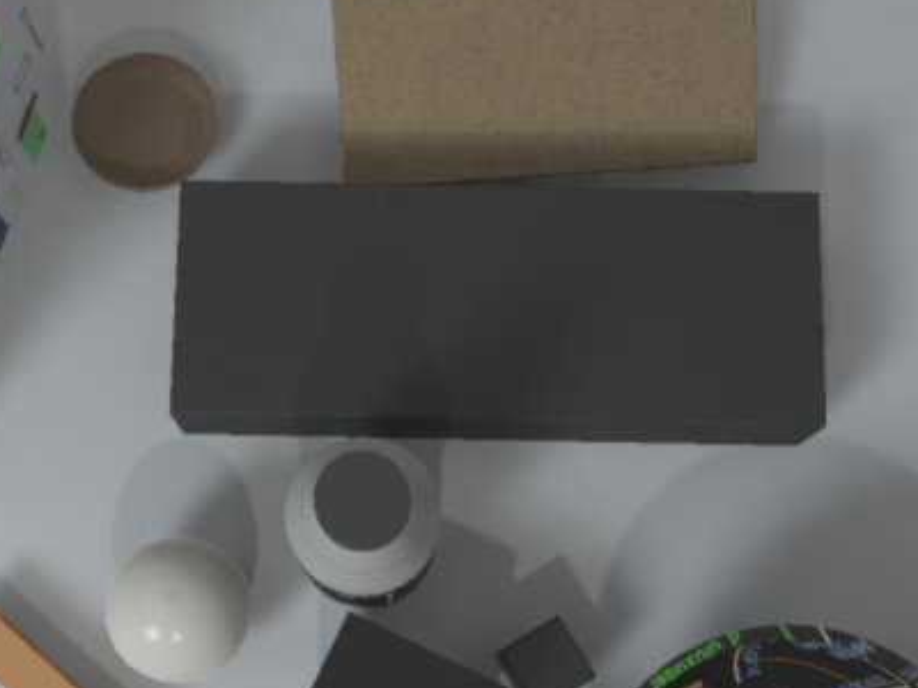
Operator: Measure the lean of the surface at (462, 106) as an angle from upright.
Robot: Around 70°.
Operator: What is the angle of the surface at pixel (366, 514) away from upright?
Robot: Around 90°.
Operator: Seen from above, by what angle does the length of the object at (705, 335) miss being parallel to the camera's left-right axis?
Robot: Around 1°.
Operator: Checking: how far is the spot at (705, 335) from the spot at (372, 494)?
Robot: Around 15.5 cm.
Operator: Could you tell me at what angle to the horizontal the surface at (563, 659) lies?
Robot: Around 0°.
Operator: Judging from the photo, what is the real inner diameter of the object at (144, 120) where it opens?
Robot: Around 5.5 cm.
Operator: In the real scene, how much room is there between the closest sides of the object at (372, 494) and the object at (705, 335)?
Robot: Around 1.5 cm.
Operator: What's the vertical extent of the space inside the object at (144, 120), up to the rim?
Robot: Around 0.9 cm.
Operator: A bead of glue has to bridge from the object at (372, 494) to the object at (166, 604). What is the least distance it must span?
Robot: Around 2.0 cm.
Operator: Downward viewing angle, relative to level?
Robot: Around 74°.
